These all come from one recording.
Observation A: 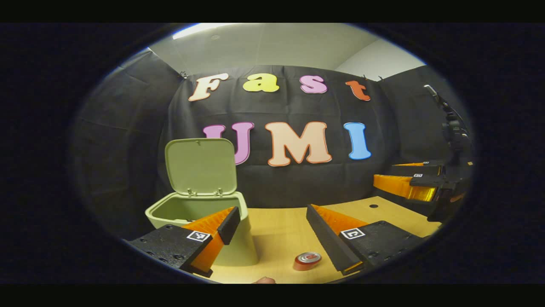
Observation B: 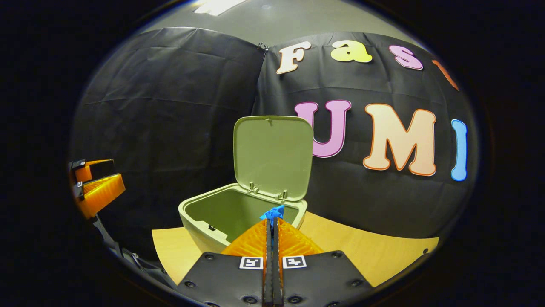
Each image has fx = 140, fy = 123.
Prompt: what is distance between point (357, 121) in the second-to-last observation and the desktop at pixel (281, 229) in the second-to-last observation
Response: A straight line from point (357, 121) in the second-to-last observation to the desktop at pixel (281, 229) in the second-to-last observation would be 82.4 centimeters long.

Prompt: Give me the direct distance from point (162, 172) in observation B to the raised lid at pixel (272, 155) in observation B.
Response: The distance from point (162, 172) in observation B to the raised lid at pixel (272, 155) in observation B is 85.1 centimeters.

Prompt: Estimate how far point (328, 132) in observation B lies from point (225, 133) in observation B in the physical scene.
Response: The 3D distance between point (225, 133) in observation B and point (328, 132) in observation B comes to 63.4 centimeters.

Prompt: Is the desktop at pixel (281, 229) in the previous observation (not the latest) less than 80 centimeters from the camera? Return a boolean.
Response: True

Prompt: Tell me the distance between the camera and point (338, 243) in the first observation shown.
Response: Point (338, 243) in the first observation shown has a depth from the camera of 6.2 centimeters.

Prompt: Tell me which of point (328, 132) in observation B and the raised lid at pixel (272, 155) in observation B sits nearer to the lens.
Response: Between the raised lid at pixel (272, 155) in observation B and point (328, 132) in observation B, the nearer to the camera turns out to be the raised lid at pixel (272, 155) in observation B.

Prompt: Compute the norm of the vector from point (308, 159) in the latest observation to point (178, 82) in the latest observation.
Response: From point (308, 159) in the latest observation to point (178, 82) in the latest observation it is 106.3 centimeters.

